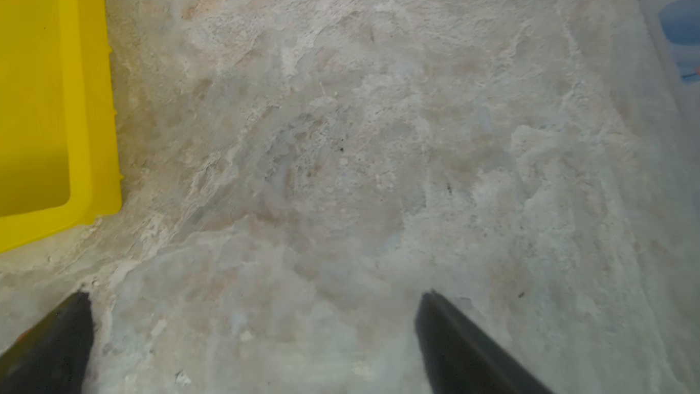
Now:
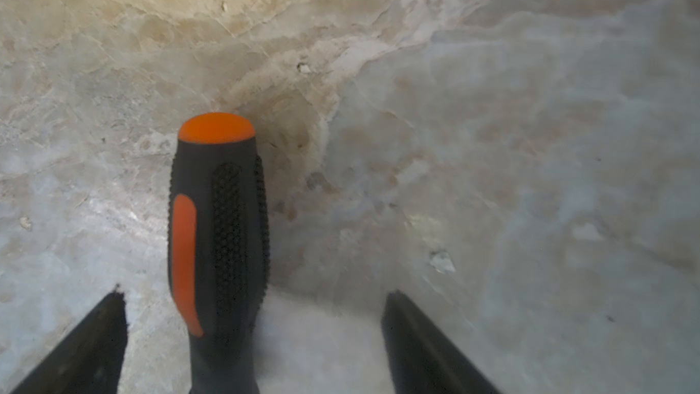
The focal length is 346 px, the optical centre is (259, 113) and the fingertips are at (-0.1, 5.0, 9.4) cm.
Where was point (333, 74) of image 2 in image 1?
[111, 283]
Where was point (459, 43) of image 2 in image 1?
[170, 253]
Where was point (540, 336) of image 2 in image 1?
out of view
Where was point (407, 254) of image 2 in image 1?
[164, 379]
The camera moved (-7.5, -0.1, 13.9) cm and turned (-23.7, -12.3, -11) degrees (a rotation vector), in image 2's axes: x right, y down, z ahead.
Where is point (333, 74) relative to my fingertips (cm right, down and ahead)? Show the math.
Same point in image 1: (111, 283)
Lens distortion: small
Without the rotation = (111, 283) rotated by (23.7, 12.3, 11) degrees = (190, 103)
Shift in x = 190 - 333 = -143 px
Pixels from centre = 190 - 259 = -69 px
Depth = (focal length × move right - pixels from centre × move ahead) / shift = (346 × (-7.5) - (-69) × 13.9) / (-143) = (-2595 - (-959.1)) / (-143) = -1635.9 / (-143) = 11.4 cm
Right of the camera = (x - centre x) × depth / focal length = (333 - 259) × 11.4 / 346 = 2.4 cm
Down from the camera = (y - centre y) × depth / focal length = (74 - 113) × 11.4 / 346 = -1.3 cm
Offset = (right, down, depth) - fingertips = (2.4, -1.3, 11.4) - (-0.1, 5.0, 9.4) = (2.5, -6.3, 2.0) cm
Between the fingers? no
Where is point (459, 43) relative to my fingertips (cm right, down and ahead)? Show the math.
Same point in image 1: (170, 253)
Lens distortion: small
Without the rotation = (170, 253) rotated by (23.7, 12.3, 11) degrees = (241, 91)
Shift in x = 241 - 459 = -218 px
Pixels from centre = 241 - 259 = -18 px
Depth = (focal length × move right - pixels from centre × move ahead) / shift = (346 × (-7.5) - (-18) × 13.9) / (-218) = (-2595 - (-250.2)) / (-218) = -2344.8 / (-218) = 10.8 cm
Right of the camera = (x - centre x) × depth / focal length = (459 - 259) × 10.8 / 346 = 6.2 cm
Down from the camera = (y - centre y) × depth / focal length = (43 - 113) × 10.8 / 346 = -2.2 cm
Offset = (right, down, depth) - fingertips = (6.2, -2.2, 10.8) - (-0.1, 5.0, 9.4) = (6.3, -7.2, 1.4) cm
Between the fingers? no
